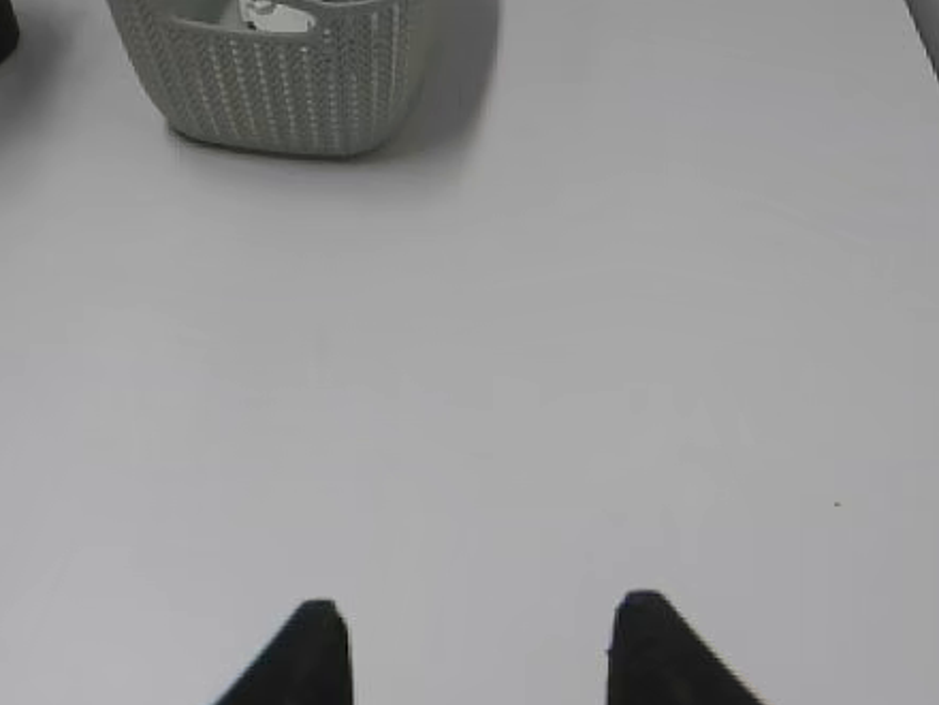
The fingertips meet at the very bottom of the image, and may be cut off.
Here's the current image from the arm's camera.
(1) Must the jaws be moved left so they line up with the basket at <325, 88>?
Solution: yes
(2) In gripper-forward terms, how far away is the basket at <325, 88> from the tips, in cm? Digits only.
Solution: 41.0
